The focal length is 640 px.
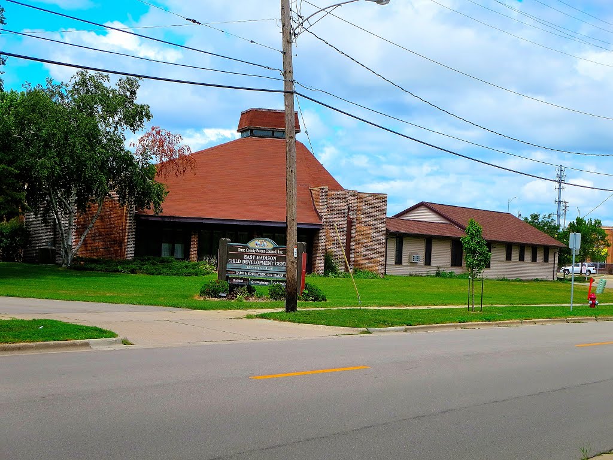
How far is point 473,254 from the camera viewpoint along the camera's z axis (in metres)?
21.8

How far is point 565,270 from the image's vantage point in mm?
68812

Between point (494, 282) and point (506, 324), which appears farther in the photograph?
point (494, 282)

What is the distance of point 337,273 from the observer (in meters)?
39.6

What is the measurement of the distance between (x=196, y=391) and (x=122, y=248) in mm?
30125

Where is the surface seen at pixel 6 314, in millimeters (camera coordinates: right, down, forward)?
(-7363, 2063, 15766)

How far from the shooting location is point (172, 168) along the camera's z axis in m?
39.8

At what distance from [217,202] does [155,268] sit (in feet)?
24.1

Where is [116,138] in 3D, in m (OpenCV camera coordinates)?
(-9.19, -4.42, 31.09)

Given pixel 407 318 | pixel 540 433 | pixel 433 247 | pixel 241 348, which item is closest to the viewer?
pixel 540 433

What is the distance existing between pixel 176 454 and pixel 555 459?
138 inches

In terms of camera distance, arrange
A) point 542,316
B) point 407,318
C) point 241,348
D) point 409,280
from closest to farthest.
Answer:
point 241,348, point 407,318, point 542,316, point 409,280

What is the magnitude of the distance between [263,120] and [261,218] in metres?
10.1

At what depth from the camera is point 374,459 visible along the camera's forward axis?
5680mm

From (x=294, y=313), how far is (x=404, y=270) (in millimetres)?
30066

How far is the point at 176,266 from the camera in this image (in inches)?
1355

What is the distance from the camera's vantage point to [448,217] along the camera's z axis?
52.2m

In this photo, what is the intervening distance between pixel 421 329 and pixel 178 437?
12.3 meters

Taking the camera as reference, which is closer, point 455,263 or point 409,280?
point 409,280

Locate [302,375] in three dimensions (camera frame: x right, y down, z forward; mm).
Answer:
(-66, 2131, 9438)

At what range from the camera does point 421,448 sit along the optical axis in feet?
20.0

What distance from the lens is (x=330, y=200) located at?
3962 centimetres

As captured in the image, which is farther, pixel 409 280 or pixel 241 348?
pixel 409 280
